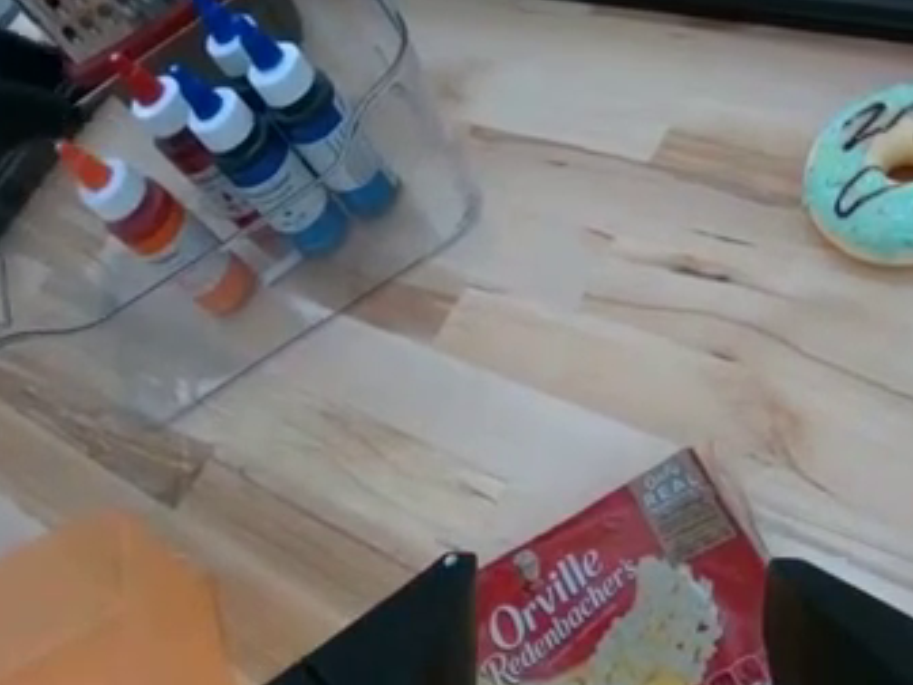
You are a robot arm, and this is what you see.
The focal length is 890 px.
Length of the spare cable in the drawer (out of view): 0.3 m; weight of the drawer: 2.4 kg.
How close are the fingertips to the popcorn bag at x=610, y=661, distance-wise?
23.5 cm.

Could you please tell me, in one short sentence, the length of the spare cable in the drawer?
The spare cable in the drawer is 0.3 m long.

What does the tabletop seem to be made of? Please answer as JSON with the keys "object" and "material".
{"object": "tabletop", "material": "wood"}

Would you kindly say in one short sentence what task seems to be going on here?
The gripper seems to be picking up or placing the red Orville Redenbacher's package on the table.

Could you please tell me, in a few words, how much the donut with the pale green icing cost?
Can't tell from the photo.

